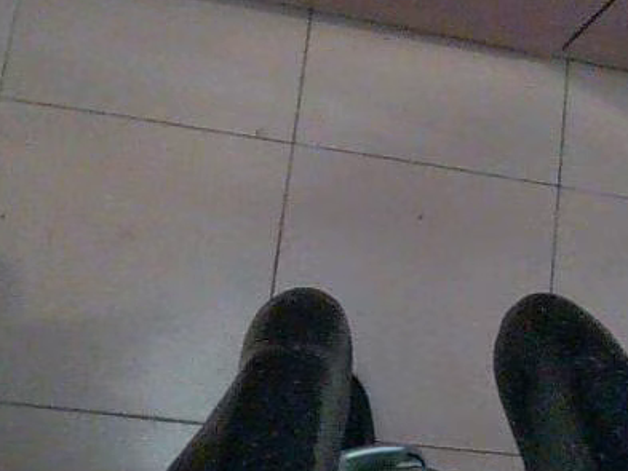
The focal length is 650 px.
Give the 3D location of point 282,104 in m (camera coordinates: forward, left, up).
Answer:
(0.682, 0.031, 0.134)

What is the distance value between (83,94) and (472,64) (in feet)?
1.315

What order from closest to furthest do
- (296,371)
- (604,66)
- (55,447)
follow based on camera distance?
(296,371) < (55,447) < (604,66)

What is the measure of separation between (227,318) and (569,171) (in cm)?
39.7

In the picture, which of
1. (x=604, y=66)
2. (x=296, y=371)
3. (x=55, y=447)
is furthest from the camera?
(x=604, y=66)

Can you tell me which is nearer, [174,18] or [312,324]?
[312,324]

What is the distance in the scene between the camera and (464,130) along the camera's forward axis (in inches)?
27.05

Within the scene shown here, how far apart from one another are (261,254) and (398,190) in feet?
0.516

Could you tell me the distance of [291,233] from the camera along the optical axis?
2.194ft

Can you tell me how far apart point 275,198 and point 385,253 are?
0.126 metres

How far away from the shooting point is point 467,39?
0.690m

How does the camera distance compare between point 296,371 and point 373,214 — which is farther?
point 373,214

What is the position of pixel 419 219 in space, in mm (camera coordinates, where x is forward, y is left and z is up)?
(675, -111, 17)

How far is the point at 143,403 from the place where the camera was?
2.093 ft

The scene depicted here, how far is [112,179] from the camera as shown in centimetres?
66.6

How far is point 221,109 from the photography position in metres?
0.680

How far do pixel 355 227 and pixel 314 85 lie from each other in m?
0.154

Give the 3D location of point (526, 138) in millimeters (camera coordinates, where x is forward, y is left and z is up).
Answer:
(688, -230, 106)

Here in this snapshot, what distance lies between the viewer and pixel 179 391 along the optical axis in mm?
641

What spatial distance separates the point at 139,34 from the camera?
68.6cm

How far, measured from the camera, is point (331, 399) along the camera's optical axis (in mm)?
74

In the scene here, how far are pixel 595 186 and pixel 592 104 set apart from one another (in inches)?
3.59

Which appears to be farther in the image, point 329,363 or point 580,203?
point 580,203
